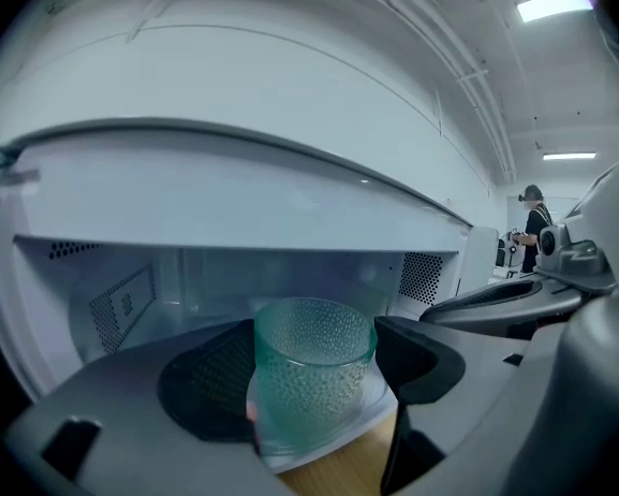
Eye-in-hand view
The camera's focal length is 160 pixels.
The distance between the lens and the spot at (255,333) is 0.079 metres.
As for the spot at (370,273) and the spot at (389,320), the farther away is the spot at (370,273).
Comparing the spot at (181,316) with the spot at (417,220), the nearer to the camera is the spot at (417,220).
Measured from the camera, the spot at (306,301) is 0.104 metres away.
